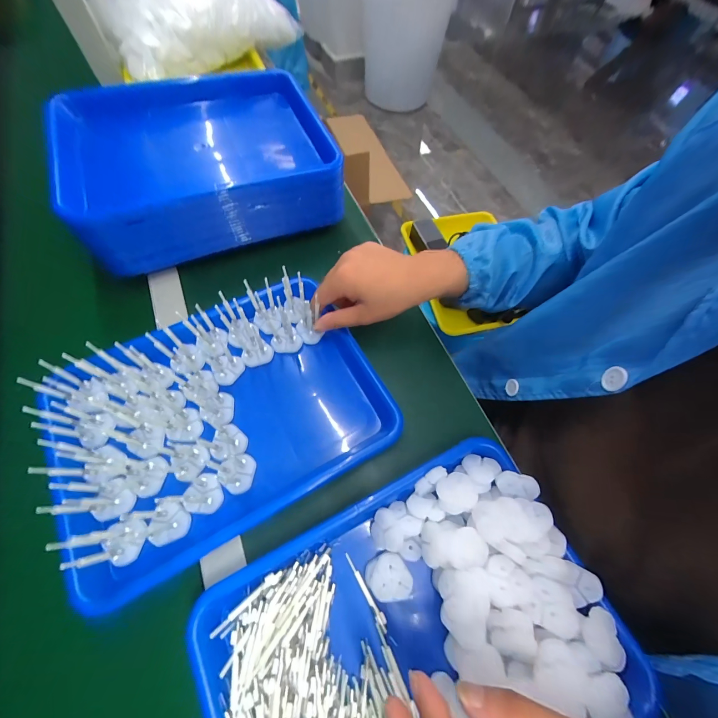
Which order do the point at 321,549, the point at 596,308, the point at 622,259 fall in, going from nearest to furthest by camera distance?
the point at 622,259, the point at 596,308, the point at 321,549

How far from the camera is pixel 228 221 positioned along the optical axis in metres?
0.403

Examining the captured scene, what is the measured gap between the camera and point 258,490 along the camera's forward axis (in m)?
0.329

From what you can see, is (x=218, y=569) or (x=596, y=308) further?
(x=218, y=569)

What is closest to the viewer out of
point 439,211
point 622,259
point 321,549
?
point 622,259

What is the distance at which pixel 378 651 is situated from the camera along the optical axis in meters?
0.271

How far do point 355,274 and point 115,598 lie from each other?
0.363 metres

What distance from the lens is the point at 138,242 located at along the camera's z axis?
0.373 m

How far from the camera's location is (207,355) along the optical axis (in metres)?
0.366

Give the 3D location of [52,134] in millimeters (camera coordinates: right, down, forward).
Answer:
(-365, -267, 369)

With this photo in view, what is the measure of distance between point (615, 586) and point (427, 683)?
0.237 m

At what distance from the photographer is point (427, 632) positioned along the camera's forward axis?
27.7 centimetres

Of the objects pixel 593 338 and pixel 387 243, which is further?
pixel 387 243

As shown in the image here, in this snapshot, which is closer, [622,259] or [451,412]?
[622,259]

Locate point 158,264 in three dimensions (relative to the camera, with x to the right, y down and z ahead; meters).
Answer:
(-0.264, -0.124, 0.407)

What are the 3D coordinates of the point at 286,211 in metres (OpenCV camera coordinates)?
(-0.098, -0.200, 0.420)

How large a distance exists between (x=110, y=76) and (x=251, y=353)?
0.565 meters

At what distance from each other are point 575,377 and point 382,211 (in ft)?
4.472

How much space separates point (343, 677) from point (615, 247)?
426mm

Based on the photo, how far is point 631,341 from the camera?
0.231 metres

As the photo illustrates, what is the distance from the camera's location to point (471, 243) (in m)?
0.344

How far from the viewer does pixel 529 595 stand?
262mm

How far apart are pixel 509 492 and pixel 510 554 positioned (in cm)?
5.6
